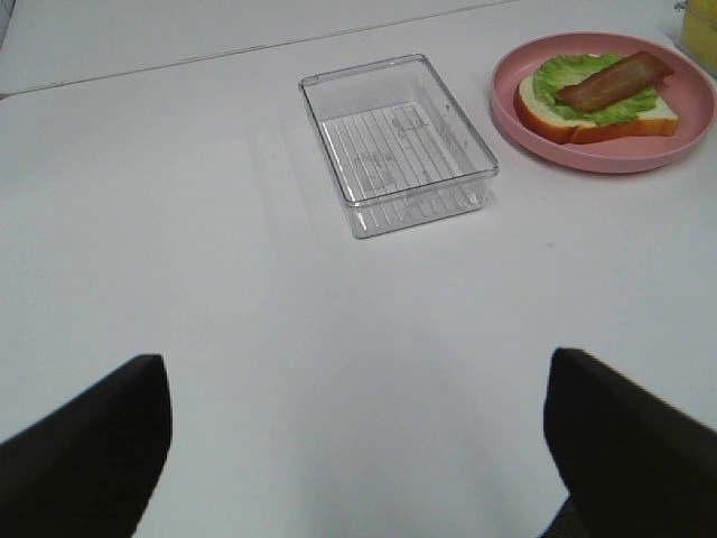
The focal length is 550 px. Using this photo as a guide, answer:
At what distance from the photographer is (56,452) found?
0.080 metres

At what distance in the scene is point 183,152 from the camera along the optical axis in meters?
0.560

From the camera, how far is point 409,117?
58.1 centimetres

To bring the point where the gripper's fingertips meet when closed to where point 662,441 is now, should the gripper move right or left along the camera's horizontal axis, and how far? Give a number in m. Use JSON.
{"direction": "right", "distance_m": 0.045}

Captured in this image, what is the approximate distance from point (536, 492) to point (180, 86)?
544 mm

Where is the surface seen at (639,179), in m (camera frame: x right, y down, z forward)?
(0.255, -0.058, 0.503)

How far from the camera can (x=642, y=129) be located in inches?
20.78

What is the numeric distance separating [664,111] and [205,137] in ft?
1.474

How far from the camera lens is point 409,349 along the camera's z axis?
0.401 meters

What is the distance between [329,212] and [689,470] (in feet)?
1.416

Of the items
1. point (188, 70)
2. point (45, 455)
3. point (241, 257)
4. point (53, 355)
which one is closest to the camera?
point (45, 455)

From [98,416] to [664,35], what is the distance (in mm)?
747

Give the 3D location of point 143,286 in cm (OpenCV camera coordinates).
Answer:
(-17.3, 3.4, 45.1)

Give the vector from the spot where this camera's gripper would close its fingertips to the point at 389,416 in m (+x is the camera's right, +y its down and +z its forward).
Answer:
(0.022, 0.083, 0.248)

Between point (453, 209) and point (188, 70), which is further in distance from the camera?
point (188, 70)

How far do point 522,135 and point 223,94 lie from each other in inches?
12.93

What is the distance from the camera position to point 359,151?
0.548 metres

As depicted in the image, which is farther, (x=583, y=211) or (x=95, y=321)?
(x=583, y=211)

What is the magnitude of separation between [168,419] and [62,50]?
72.1 cm

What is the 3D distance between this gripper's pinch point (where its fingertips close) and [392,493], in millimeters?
248

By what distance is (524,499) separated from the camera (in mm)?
331

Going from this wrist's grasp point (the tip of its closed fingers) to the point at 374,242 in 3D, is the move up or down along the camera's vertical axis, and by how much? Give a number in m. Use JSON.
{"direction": "up", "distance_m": 0.033}

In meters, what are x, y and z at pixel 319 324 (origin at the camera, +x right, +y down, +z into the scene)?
(-0.028, 0.061, 0.419)

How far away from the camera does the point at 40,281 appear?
45.9 cm

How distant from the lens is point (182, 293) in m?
0.445

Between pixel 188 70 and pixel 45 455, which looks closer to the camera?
pixel 45 455

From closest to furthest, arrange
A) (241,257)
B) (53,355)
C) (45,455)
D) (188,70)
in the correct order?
1. (45,455)
2. (53,355)
3. (241,257)
4. (188,70)
